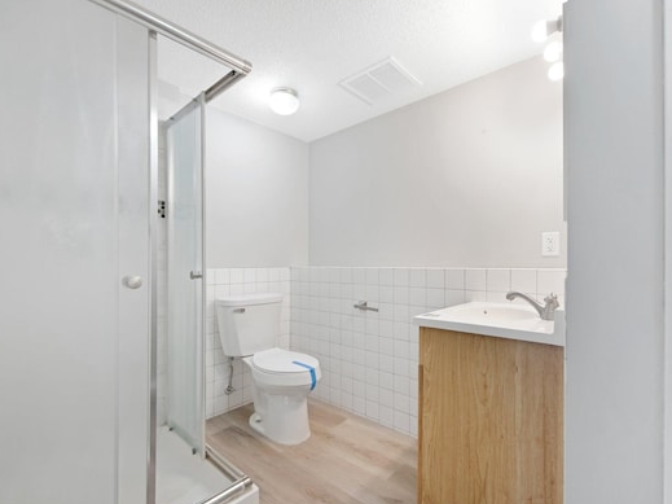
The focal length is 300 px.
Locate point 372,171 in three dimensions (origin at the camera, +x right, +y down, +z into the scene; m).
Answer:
(0.26, -0.57, 2.17)

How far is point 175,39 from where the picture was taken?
43.0 inches

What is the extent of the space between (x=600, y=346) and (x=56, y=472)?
129cm

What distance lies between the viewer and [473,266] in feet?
5.54

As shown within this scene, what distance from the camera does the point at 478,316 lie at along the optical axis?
139 cm

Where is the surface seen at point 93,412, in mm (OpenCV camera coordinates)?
(-717, 478, 888)

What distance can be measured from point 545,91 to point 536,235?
0.70m

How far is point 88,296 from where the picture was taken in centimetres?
89

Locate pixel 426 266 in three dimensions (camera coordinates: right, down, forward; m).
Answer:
(0.57, 0.09, 1.88)

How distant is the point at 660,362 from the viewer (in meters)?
0.32

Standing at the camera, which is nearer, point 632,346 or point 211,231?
point 632,346

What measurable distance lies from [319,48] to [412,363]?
1785 millimetres

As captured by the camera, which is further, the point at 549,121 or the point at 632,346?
the point at 549,121

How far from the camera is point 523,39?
1.44 m

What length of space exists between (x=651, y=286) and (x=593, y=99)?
229mm

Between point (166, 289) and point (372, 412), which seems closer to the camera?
point (166, 289)

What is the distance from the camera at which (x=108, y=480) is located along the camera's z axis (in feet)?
2.98

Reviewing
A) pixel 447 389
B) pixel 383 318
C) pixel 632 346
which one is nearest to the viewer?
pixel 632 346

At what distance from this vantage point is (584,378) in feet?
1.21

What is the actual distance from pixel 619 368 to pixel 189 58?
1986 millimetres

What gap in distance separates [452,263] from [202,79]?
1801 millimetres

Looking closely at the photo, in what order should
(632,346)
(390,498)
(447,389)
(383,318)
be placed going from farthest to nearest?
(383,318)
(390,498)
(447,389)
(632,346)

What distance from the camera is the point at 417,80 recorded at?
1749 mm
